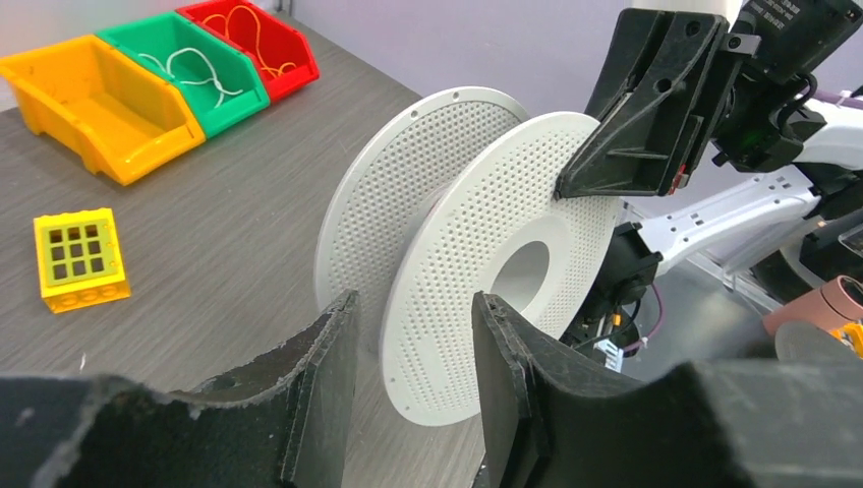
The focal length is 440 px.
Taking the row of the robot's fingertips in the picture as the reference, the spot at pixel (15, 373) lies below it.
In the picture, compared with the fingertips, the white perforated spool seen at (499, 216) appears higher.
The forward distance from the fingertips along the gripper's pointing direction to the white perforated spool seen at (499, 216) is 6.6 cm.
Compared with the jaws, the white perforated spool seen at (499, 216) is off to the right.
